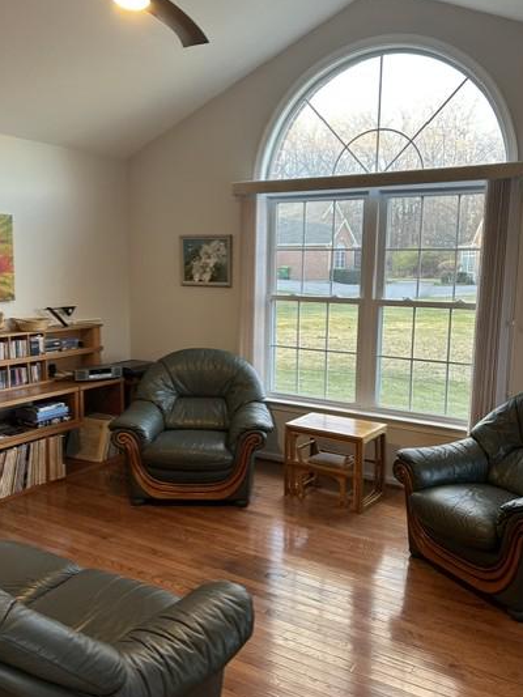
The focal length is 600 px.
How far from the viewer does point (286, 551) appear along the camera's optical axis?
3.53 meters

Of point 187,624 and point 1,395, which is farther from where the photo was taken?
point 1,395

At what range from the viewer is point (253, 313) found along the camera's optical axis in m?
5.02

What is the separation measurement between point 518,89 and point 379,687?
3648 millimetres

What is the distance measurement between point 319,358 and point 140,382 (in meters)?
1.50

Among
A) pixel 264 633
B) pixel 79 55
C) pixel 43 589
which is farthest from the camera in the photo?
pixel 79 55

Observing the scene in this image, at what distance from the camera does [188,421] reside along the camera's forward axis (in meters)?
4.55

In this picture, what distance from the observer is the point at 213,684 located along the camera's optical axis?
6.45ft

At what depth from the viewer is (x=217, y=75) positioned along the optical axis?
15.6 ft

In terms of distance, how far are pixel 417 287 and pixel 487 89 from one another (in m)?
1.42

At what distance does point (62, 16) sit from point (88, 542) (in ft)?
10.2

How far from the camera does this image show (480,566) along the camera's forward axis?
2988mm

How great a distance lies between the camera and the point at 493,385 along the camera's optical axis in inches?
160

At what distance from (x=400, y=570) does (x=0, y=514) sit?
264 centimetres

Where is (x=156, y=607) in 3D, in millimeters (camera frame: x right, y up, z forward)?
(-380, -935, 2153)

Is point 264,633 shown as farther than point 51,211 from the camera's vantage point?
No

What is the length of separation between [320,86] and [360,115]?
432 millimetres

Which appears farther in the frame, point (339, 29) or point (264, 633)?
point (339, 29)

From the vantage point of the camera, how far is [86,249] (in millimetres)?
5314

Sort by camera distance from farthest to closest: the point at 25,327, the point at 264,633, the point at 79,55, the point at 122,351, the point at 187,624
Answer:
the point at 122,351 → the point at 25,327 → the point at 79,55 → the point at 264,633 → the point at 187,624

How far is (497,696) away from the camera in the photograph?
2.34 meters

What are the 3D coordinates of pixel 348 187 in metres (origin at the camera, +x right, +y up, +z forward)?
(0.65, 1.21, 4.47)

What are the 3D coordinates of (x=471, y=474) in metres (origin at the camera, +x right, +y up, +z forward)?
(1.24, -0.74, 3.50)
